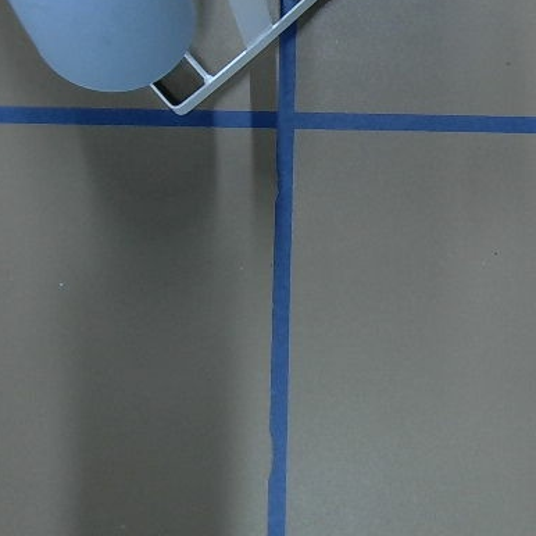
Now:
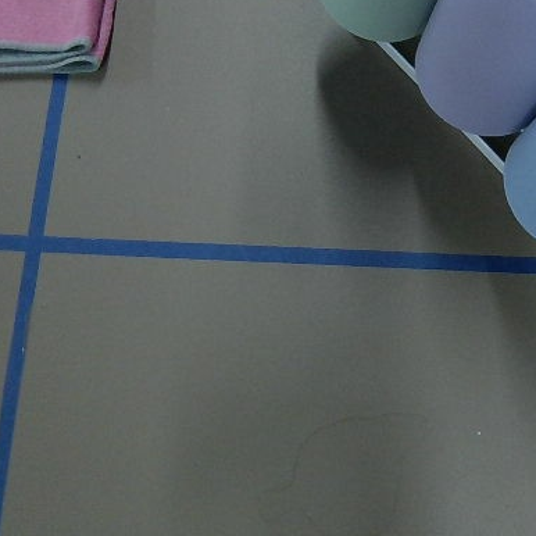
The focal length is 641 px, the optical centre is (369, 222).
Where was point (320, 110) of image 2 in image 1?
out of view
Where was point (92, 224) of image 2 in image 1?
out of view
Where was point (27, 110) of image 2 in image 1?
out of view
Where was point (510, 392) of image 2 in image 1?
[96, 242]
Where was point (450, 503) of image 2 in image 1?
[33, 352]
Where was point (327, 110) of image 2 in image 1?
out of view
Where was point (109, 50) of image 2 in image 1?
out of view
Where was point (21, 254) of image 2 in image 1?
out of view
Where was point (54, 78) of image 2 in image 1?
out of view
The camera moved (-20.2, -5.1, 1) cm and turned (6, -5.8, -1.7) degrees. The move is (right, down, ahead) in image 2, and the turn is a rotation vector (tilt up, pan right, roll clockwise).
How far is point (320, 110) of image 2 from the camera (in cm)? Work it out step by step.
Same point in image 1: out of view, so can't triangulate
Depth ~ 40.5 cm
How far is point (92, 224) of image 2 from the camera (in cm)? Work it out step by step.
Same point in image 1: out of view, so can't triangulate
Depth ~ 39.8 cm
